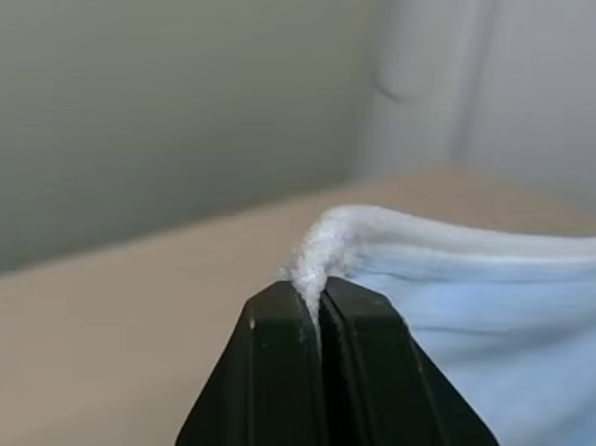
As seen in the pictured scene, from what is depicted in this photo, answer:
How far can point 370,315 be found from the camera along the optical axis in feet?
0.26

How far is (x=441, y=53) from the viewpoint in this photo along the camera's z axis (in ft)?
3.09

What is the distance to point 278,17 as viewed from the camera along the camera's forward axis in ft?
2.69

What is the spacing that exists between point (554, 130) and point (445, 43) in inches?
7.26

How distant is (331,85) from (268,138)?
122 mm

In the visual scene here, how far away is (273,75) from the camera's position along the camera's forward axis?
0.85 metres

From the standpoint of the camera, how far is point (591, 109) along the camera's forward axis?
2.835 feet

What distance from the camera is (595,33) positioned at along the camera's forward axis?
2.772ft

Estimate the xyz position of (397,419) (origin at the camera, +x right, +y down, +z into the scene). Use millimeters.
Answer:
(10, 19, 66)

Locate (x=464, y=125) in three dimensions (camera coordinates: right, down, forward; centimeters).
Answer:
(22.7, -13.5, 95.7)

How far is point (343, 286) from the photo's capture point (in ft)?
0.31

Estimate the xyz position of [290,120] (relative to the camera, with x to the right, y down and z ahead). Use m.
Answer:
(-0.012, -0.137, 0.903)

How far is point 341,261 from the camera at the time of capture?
0.350 ft

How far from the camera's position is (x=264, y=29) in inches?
32.11
